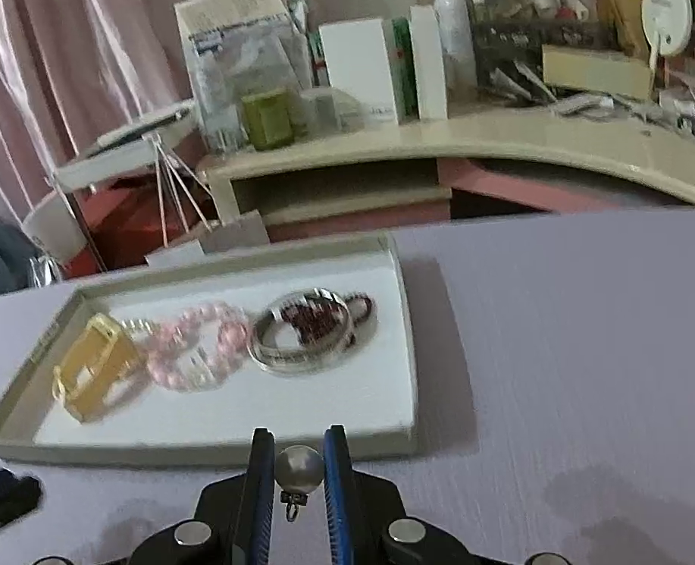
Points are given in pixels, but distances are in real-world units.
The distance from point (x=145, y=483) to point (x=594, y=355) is 285 millimeters.
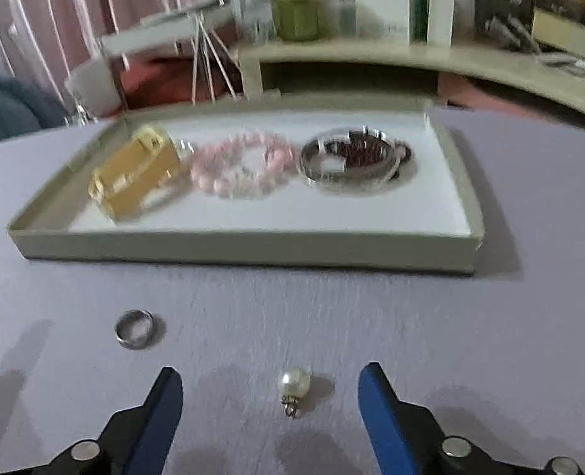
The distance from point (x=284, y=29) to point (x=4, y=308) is 665 millimeters.
